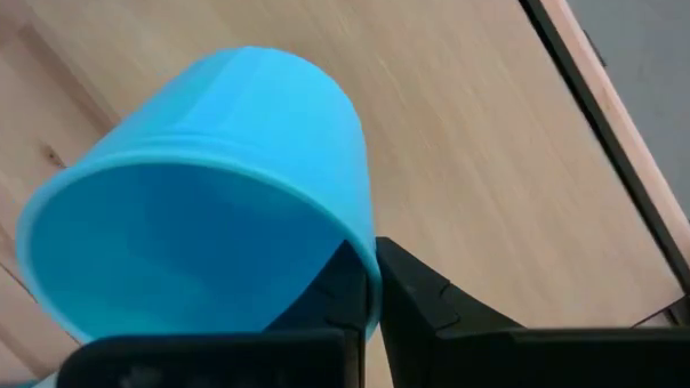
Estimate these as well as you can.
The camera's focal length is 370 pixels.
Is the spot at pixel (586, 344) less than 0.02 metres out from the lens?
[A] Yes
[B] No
B
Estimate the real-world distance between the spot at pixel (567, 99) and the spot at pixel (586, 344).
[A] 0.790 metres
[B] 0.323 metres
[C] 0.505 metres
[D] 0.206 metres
D
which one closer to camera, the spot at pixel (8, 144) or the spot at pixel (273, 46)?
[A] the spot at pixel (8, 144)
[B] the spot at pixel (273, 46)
B
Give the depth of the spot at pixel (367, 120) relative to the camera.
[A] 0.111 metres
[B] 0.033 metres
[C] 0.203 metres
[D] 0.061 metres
C
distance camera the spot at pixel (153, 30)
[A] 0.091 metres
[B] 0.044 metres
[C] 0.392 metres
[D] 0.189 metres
D
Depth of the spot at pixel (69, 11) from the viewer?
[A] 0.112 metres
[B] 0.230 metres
B
